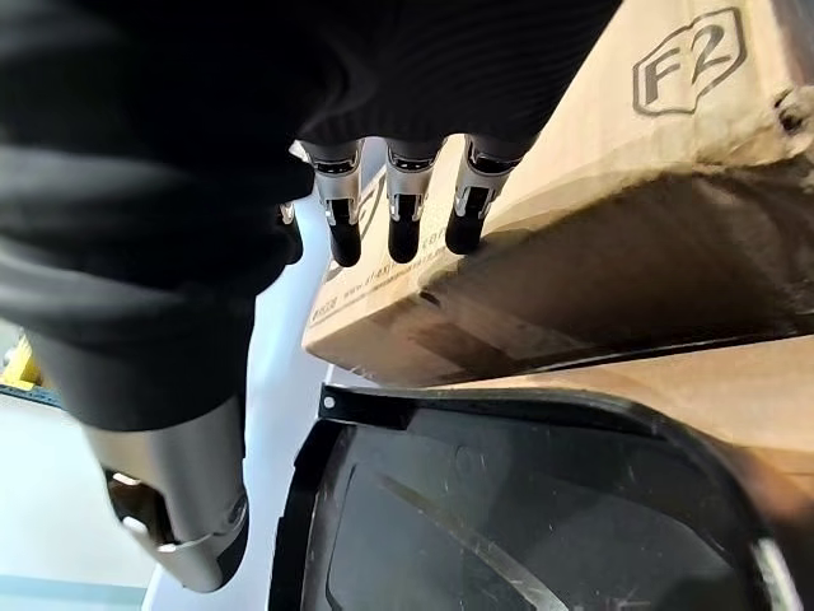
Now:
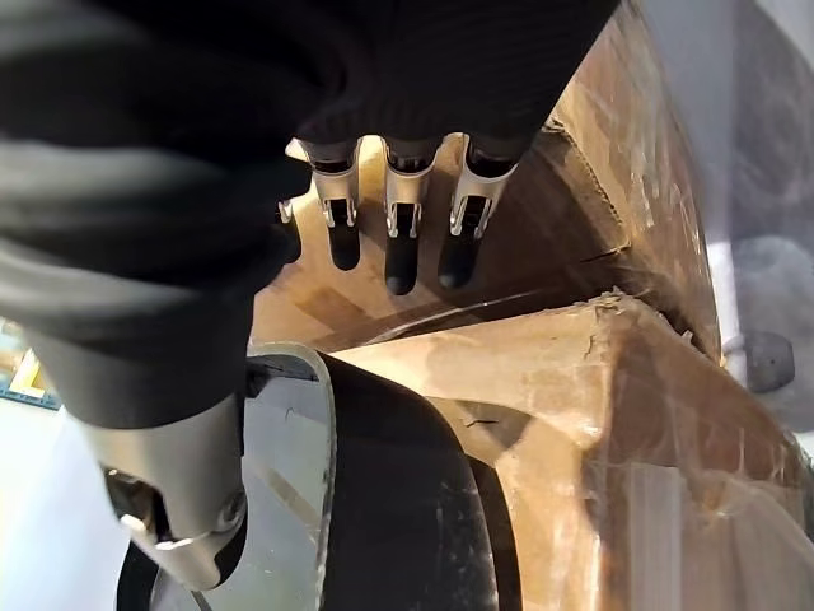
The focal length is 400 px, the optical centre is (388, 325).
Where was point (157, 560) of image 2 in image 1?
on the gripper
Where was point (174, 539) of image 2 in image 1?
on the gripper
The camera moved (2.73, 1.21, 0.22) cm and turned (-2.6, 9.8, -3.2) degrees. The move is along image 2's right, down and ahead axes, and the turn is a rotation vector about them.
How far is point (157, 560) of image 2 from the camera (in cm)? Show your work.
Match in image 1: it moves with the camera, so can't triangulate
Depth ≈ 8.0 cm
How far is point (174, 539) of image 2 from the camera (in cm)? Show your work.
Match in image 1: it moves with the camera, so can't triangulate
Depth ≈ 7.7 cm
